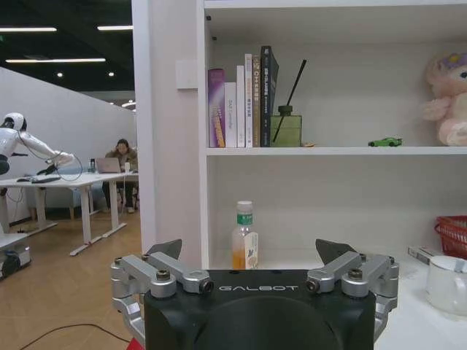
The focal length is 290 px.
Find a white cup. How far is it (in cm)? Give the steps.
Position in the image: (446, 284)
Endpoints: (446, 256), (446, 311)
Apparent size = 311 - 256 = 55 px
Real size ~ 11.6 cm
Distance from the camera = focal length * real size / apparent size = 290 * 11.6 / 55 = 61.2 cm
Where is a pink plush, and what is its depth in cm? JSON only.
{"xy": [446, 72], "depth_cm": 82.6}
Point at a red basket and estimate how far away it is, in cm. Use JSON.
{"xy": [451, 227], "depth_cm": 84.2}
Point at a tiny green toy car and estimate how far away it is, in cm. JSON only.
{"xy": [390, 141], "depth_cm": 74.3}
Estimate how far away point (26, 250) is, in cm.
260.4
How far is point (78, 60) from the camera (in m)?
5.643
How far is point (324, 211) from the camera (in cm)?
95.4
